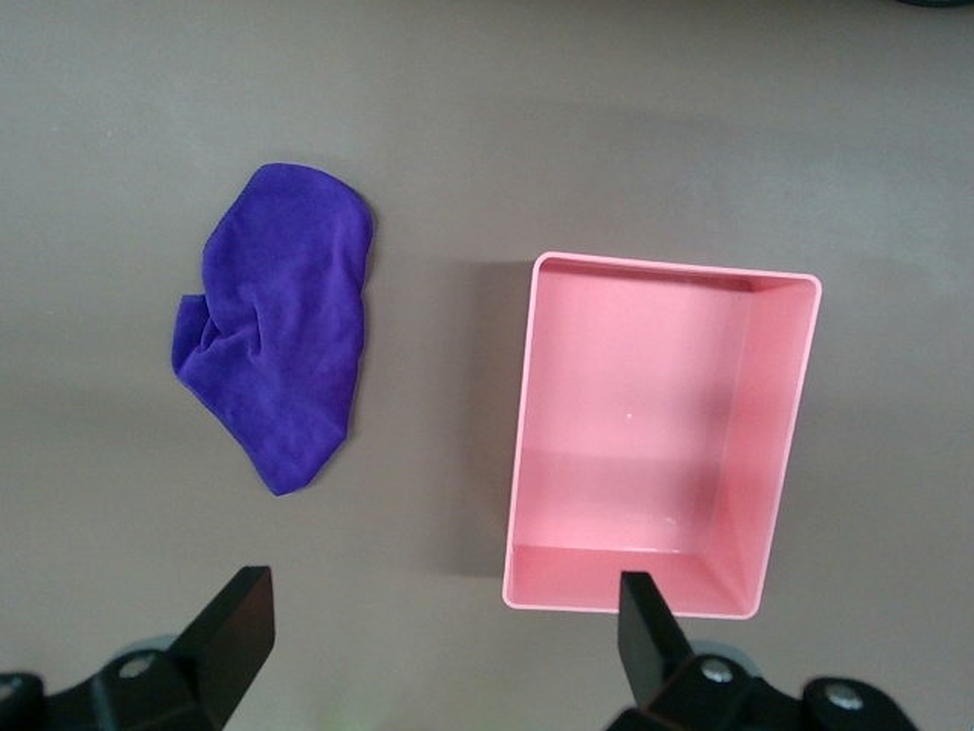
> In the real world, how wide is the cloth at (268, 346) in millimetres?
181 millimeters
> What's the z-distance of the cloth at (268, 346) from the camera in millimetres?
559 millimeters
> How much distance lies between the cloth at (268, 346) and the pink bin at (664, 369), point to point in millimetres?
388 millimeters
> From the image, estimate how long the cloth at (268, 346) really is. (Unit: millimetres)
286 millimeters
